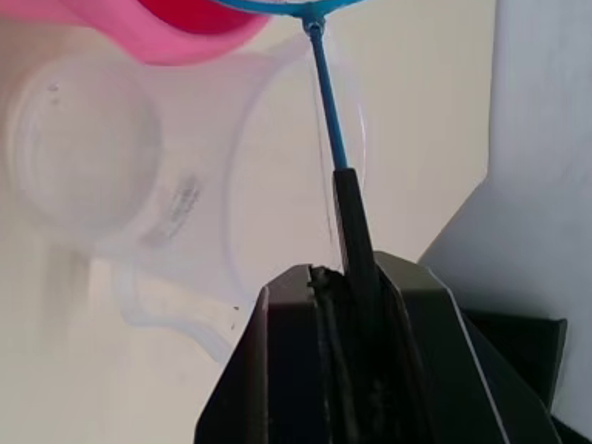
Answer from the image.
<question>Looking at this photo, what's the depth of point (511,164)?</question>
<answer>That's 82.2 centimetres.</answer>
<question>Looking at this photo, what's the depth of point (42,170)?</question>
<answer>That's 24.3 centimetres.</answer>
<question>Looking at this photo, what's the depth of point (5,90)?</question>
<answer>That's 22.7 centimetres.</answer>
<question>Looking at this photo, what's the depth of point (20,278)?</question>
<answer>That's 24.5 centimetres.</answer>
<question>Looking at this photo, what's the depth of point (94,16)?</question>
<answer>That's 15.3 centimetres.</answer>
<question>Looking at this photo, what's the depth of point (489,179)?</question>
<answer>That's 84.8 centimetres.</answer>
